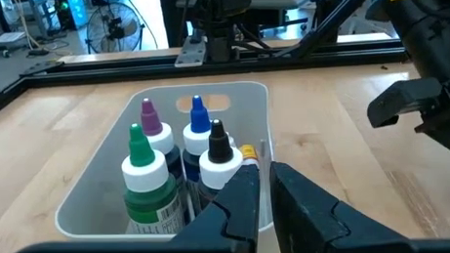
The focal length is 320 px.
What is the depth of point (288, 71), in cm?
54.9
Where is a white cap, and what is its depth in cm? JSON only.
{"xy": [146, 177], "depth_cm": 19.1}
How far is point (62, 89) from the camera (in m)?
0.562
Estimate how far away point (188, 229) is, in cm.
6.3
